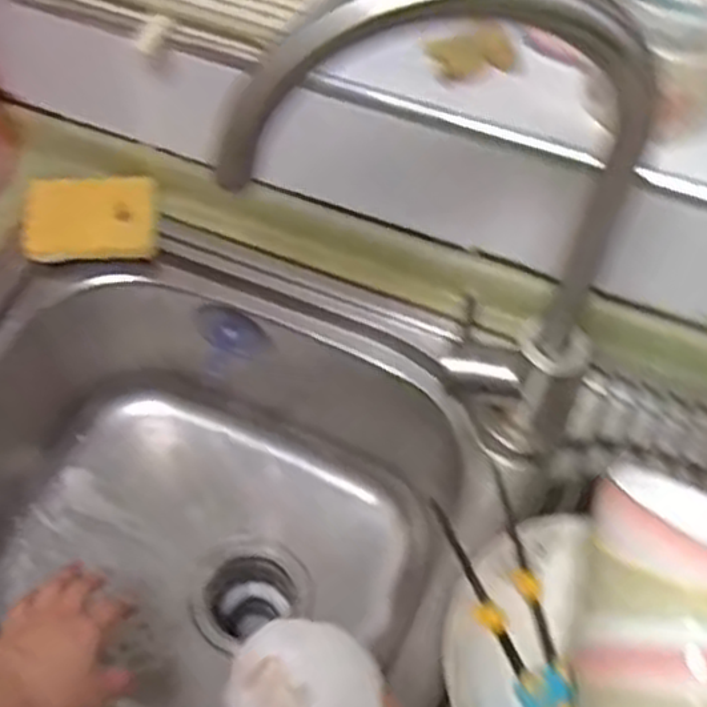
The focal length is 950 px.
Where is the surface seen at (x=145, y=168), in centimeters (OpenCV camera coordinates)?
(-18.3, -16.2, 82.7)

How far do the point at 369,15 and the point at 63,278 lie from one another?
19.15 inches

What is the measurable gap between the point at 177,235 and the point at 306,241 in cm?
11.5

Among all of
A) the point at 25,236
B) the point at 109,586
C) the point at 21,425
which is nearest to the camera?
the point at 109,586

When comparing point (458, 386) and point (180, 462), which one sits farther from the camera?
point (180, 462)

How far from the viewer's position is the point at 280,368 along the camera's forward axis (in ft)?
2.790

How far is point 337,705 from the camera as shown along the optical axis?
1.388 ft

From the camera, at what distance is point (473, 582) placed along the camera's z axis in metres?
0.572

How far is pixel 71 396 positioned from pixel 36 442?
0.072 meters

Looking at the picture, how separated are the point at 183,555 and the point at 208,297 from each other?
25.0cm

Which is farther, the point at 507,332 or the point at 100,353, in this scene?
the point at 100,353

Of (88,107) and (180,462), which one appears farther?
(180,462)

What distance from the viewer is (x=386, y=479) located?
89.7 centimetres

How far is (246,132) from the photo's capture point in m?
0.454

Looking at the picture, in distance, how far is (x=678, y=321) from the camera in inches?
26.81

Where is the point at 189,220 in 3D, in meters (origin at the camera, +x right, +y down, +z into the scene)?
(-0.141, -0.114, 0.810)

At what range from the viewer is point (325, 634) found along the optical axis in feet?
1.431

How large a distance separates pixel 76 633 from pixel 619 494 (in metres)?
0.358

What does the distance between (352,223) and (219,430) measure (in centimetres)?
28.6

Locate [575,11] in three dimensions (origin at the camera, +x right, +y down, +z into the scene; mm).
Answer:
(91, -141, 410)

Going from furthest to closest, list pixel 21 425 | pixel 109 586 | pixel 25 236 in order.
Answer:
1. pixel 21 425
2. pixel 25 236
3. pixel 109 586

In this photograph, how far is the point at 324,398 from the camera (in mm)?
872

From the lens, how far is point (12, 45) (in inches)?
30.19
